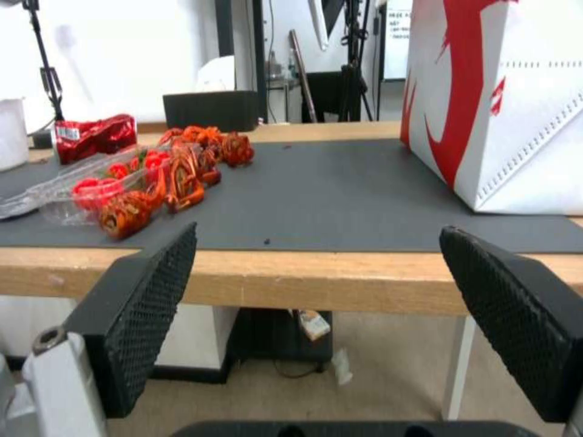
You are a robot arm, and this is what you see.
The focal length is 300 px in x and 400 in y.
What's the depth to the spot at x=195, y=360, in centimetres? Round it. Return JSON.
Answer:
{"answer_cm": 115}
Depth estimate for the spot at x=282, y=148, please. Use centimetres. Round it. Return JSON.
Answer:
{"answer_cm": 56}
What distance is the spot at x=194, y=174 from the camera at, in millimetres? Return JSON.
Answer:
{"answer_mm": 344}
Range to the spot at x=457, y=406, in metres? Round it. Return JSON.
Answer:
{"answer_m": 0.93}
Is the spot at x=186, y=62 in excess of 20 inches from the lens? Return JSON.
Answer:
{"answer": true}
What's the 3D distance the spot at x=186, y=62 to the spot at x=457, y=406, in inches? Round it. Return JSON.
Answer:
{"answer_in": 46}
